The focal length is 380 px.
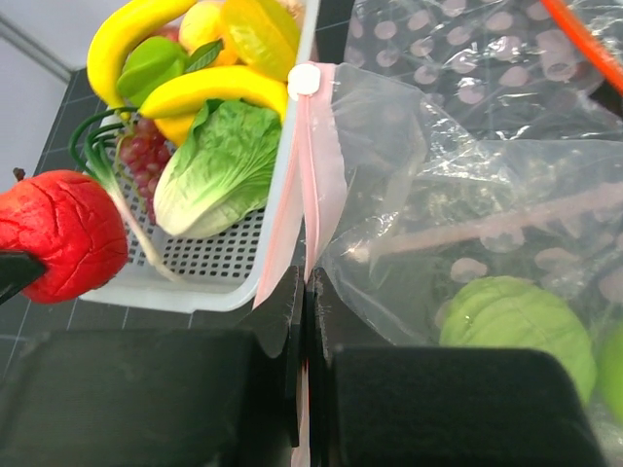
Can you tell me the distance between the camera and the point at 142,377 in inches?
1.25

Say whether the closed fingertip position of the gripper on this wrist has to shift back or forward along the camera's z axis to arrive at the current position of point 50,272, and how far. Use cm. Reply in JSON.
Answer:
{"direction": "forward", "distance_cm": 2.4}

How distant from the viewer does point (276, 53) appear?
14.19 inches

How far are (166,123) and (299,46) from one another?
167mm

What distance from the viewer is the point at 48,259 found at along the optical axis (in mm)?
173

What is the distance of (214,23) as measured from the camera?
384 mm

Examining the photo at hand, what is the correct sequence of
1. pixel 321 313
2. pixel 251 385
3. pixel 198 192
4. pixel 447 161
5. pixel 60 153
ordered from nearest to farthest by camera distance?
pixel 251 385 < pixel 321 313 < pixel 447 161 < pixel 198 192 < pixel 60 153

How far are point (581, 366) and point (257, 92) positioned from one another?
35.0 cm

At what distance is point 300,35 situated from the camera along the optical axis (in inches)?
14.52

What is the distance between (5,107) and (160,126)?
0.483 m

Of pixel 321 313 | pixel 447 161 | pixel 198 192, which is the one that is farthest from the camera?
pixel 198 192

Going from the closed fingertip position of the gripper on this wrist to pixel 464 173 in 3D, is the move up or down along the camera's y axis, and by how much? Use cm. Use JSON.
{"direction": "up", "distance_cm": 7.2}

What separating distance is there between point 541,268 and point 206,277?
33.4 cm

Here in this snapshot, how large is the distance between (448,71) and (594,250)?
0.226 meters

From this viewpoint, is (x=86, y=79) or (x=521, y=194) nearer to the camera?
(x=521, y=194)

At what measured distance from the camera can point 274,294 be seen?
10.8cm

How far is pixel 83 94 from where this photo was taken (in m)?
0.704

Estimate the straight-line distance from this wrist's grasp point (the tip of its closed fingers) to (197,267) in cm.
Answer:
32.9

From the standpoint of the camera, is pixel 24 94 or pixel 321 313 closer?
pixel 321 313

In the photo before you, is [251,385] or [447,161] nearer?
[251,385]

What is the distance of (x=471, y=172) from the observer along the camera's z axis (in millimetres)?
341

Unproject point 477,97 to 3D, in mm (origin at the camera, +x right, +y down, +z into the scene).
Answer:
(162, -134, 374)

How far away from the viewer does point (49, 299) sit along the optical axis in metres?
0.181

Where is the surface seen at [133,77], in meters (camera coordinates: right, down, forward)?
(-0.189, -0.164, 0.398)

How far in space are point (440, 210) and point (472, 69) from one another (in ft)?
0.536

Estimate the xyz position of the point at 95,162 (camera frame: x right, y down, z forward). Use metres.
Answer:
(-0.235, -0.076, 0.409)

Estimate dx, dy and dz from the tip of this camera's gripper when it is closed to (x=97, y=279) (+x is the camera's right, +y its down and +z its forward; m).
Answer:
(-0.103, 0.005, 0.037)
